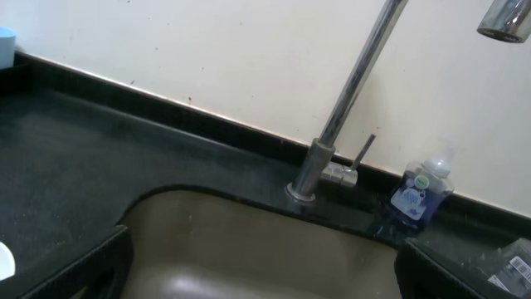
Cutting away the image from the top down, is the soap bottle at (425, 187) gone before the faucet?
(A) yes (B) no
(B) no

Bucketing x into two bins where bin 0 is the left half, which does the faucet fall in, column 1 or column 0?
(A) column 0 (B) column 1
(B) column 1

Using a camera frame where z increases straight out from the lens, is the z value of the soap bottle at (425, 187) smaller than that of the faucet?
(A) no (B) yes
(A) no

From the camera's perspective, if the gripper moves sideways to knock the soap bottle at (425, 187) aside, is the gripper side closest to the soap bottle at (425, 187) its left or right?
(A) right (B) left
(A) right

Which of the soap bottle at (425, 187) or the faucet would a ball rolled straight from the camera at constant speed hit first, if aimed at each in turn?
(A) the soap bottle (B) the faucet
(B) the faucet

